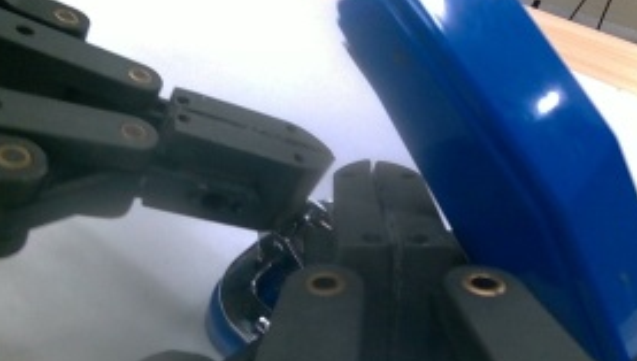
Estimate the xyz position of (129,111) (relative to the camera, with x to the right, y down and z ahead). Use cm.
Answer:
(-4.1, -1.5, 11.0)

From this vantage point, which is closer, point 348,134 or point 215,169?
point 215,169

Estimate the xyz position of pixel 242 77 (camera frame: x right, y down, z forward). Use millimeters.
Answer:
(-34, -47, 224)

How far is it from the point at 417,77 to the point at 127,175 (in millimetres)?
58

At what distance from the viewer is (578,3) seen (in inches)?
46.16

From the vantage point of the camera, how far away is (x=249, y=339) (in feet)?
0.40

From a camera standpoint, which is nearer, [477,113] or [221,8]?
[477,113]

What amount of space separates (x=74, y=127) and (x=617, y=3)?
135.3 centimetres

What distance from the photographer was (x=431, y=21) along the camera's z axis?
2.64 inches

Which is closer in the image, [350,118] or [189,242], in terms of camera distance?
[189,242]

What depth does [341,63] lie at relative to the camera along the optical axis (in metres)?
0.24

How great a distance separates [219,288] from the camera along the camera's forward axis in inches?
5.29

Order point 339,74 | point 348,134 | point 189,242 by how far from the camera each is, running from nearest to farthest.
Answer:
1. point 189,242
2. point 348,134
3. point 339,74

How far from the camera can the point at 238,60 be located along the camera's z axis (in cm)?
23.3

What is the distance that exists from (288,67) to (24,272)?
5.34 inches

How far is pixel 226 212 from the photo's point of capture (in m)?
0.11

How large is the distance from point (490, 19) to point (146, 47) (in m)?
0.20

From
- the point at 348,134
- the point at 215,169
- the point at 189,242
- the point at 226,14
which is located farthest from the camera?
the point at 226,14

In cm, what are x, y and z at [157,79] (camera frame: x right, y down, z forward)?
(-3.6, -2.3, 11.2)

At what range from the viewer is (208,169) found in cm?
10.5

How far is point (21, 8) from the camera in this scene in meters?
0.11

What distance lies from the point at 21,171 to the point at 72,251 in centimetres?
8.9

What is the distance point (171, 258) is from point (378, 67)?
106 mm
